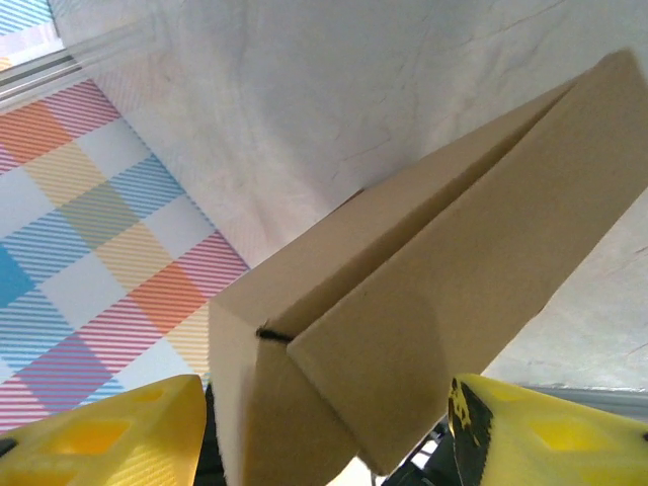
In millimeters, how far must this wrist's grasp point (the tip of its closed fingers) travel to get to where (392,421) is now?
20

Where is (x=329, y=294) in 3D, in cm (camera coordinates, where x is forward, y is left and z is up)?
(9.3, -0.2, -1.2)

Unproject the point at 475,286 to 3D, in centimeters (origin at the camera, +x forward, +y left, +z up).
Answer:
(10.8, -4.2, -1.1)

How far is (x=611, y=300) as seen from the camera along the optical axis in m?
0.218

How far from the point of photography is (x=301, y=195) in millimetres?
389

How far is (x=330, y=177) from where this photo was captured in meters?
0.336

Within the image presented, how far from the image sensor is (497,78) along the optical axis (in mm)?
190

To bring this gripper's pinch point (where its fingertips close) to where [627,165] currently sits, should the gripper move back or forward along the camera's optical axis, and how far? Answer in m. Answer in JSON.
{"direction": "forward", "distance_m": 0.041}

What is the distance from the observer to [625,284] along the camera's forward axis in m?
0.207

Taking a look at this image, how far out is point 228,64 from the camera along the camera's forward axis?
1.121 ft

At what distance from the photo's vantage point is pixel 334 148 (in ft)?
1.013

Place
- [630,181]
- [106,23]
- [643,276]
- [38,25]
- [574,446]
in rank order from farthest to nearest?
[38,25]
[106,23]
[643,276]
[630,181]
[574,446]

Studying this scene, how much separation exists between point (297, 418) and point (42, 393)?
0.620m

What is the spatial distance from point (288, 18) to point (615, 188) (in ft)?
0.719

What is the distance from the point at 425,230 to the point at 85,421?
0.082 m

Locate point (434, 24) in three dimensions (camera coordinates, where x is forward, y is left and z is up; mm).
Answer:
(195, -57, 109)

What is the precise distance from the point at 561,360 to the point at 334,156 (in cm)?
22.1

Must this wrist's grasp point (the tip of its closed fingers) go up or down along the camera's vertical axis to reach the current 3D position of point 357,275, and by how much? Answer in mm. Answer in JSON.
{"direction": "up", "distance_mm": 27}

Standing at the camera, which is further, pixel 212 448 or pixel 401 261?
pixel 212 448

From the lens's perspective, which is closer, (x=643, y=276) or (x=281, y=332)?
(x=281, y=332)

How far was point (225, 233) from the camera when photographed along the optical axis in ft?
2.045

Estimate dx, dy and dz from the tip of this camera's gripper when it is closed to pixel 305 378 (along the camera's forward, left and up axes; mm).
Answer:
(-4, 5, 5)

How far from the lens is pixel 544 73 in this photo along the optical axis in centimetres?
17.4

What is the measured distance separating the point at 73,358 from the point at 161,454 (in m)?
0.615

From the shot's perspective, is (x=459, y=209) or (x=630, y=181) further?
(x=630, y=181)

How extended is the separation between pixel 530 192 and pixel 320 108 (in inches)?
8.14

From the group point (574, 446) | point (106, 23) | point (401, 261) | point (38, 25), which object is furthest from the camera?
point (38, 25)
